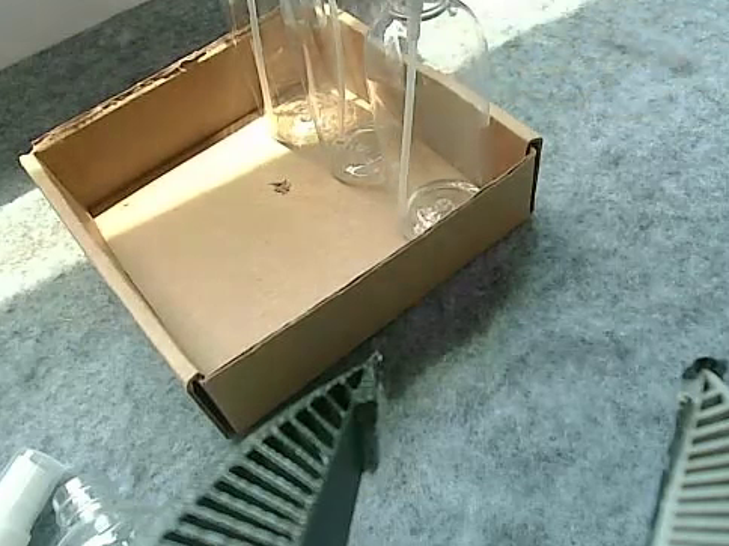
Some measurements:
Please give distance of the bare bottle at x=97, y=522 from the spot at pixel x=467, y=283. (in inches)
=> Looks like 6.1 inches.
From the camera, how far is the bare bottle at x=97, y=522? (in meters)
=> That's 0.233 meters.
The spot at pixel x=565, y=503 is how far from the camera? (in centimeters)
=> 20.9 centimeters.
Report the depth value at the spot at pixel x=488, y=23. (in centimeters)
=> That's 36.4 centimeters.
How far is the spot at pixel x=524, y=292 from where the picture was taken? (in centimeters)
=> The spot at pixel x=524, y=292 sits about 25.7 centimeters away.
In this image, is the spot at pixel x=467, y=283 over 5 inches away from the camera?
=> yes
